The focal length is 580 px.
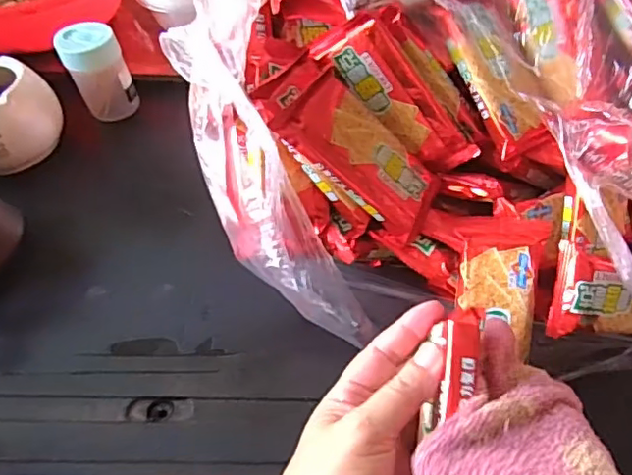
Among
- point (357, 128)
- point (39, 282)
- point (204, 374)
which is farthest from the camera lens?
point (39, 282)

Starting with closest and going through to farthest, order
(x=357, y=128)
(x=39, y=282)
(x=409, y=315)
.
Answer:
(x=409, y=315), (x=357, y=128), (x=39, y=282)

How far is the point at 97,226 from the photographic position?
542 mm

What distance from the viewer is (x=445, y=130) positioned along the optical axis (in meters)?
0.39

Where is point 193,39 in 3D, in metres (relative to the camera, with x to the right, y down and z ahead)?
(-0.065, -0.112, 0.344)

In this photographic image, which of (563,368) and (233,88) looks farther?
(563,368)

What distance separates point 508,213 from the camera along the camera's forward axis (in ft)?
1.24

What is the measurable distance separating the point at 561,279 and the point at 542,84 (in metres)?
0.14

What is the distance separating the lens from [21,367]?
463 mm

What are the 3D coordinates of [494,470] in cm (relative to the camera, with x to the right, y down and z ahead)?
(7.7, 10.0, 24.2)

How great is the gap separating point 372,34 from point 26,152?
353mm

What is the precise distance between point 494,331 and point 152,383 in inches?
9.67

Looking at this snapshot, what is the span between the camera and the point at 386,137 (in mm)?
379

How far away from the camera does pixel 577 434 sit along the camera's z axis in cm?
25.9

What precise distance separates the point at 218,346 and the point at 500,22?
30.6 centimetres

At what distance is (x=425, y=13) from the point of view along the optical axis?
392mm

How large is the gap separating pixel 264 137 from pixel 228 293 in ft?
0.52

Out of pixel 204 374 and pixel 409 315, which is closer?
pixel 409 315

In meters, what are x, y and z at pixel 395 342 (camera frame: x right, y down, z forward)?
(0.047, 0.059, 0.325)

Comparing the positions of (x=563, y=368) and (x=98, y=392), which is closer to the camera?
(x=563, y=368)

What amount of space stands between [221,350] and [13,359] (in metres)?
0.15

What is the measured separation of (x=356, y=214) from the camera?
384mm

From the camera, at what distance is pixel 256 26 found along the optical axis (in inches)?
16.25
